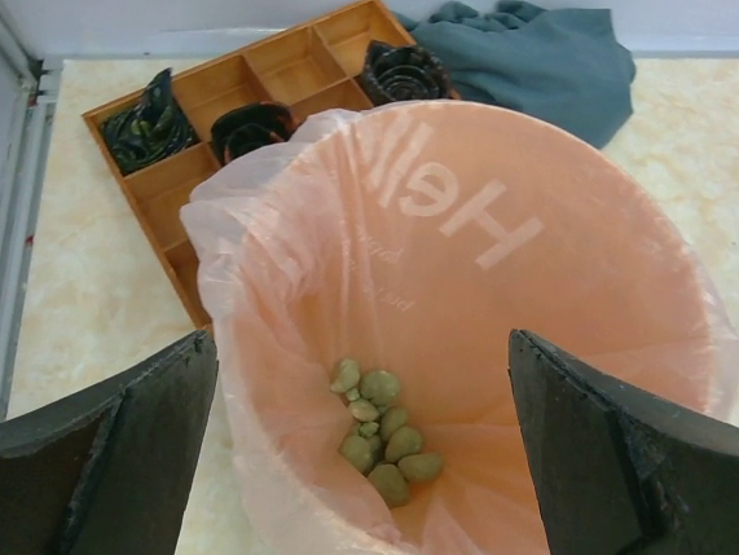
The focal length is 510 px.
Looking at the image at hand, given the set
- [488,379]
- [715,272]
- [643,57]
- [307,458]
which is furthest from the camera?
[643,57]

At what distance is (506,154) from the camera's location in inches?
11.67

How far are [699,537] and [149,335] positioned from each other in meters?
0.47

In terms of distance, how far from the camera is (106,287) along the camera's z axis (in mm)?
475

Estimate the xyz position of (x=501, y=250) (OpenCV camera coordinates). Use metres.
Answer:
(0.087, -0.018, 0.335)

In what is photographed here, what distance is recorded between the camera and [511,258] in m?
0.33

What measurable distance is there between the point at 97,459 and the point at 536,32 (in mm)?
594

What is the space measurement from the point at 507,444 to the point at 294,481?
0.17 metres

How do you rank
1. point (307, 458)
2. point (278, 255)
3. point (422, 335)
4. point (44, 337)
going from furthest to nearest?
point (44, 337)
point (422, 335)
point (278, 255)
point (307, 458)

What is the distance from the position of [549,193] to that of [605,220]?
3.5 cm

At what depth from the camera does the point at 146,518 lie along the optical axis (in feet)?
0.33

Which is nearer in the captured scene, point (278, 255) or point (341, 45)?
point (278, 255)

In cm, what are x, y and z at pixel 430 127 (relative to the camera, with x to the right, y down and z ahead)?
(3.4, -8.5, 28.7)

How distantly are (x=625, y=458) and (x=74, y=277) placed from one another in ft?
1.67

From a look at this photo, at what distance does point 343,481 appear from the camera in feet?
0.81

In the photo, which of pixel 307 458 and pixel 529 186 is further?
pixel 529 186

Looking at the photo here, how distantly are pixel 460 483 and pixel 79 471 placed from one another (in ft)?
0.95

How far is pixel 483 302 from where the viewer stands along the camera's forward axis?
362 millimetres

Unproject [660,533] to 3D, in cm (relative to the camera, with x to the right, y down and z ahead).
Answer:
(4.3, 3.8, 7.4)

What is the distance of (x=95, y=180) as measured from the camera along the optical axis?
0.52 meters

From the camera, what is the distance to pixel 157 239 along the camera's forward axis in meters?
0.49

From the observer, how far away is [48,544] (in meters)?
0.07

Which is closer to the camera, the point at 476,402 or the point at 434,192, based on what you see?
the point at 434,192
